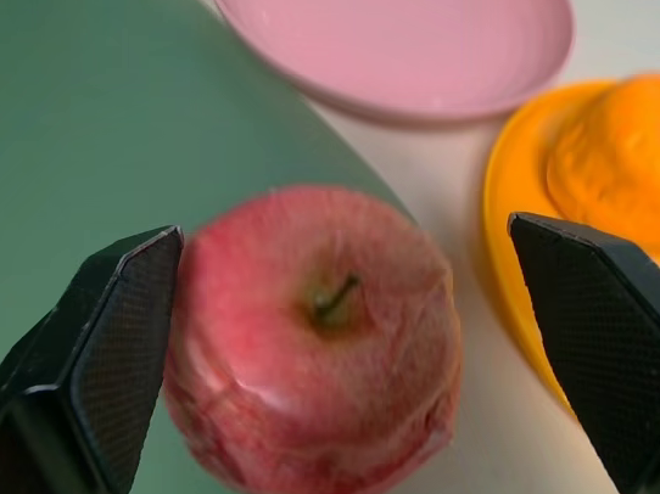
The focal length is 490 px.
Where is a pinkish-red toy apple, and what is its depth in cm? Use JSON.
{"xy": [313, 375], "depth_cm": 8.8}
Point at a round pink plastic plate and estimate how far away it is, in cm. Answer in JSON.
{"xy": [408, 18], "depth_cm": 26.3}
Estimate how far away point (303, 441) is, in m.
0.084
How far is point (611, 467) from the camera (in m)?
0.070
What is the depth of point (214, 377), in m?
0.087
